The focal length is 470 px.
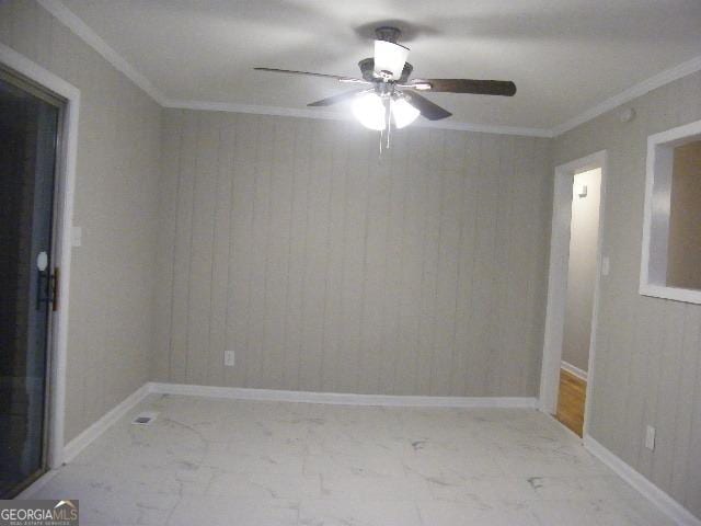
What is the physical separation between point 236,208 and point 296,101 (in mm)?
982

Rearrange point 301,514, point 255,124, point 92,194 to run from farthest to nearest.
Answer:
point 255,124 > point 92,194 > point 301,514

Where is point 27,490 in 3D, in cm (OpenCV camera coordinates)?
(-157, 111, 227)

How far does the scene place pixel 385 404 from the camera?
3.89 metres

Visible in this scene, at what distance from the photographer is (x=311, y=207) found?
384cm

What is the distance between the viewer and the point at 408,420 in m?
3.59

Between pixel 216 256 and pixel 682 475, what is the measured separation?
3347mm

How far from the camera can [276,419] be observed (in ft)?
11.3

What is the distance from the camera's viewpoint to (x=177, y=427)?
3178 mm

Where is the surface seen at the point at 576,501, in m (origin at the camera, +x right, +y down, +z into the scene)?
(1.22, 1.29, 2.52)

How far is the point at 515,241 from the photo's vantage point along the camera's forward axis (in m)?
3.98

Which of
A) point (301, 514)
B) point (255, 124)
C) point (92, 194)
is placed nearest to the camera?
point (301, 514)

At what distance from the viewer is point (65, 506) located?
6.91 ft

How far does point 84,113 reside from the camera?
103 inches

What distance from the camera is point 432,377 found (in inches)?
155

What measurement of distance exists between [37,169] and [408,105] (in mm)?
1875

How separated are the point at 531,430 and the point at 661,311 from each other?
1377mm

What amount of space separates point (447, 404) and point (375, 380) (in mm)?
648

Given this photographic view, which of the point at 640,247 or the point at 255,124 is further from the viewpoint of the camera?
the point at 255,124

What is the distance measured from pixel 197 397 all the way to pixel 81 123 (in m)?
2.25

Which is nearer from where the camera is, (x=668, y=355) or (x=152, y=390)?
(x=668, y=355)

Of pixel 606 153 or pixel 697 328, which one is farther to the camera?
pixel 606 153

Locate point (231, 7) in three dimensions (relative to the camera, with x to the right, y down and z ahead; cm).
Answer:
(-55, -119, 217)
